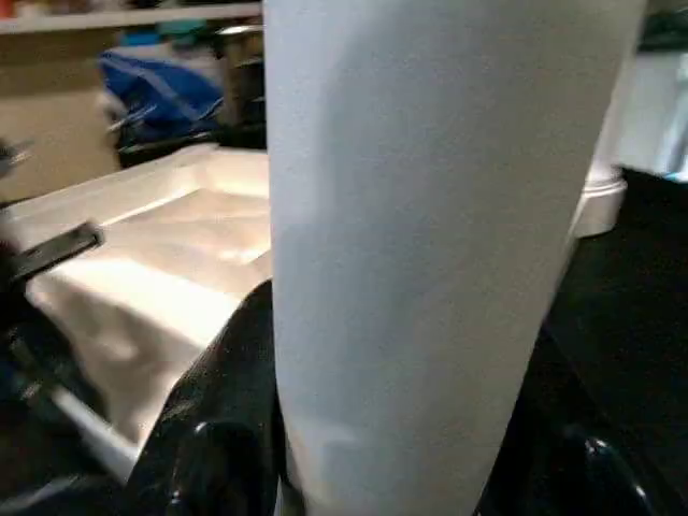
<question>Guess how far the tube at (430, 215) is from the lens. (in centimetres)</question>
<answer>Around 5 centimetres.</answer>
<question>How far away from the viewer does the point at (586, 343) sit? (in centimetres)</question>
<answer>Its depth is about 23 centimetres.</answer>
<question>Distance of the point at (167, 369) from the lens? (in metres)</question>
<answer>Somewhere near 0.24 metres.</answer>
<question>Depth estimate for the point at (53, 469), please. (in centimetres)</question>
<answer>The camera is 19 centimetres from the point at (53, 469).</answer>
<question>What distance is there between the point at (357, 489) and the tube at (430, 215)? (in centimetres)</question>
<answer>Roughly 5 centimetres.</answer>
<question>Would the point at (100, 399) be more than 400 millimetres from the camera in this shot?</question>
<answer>No.</answer>
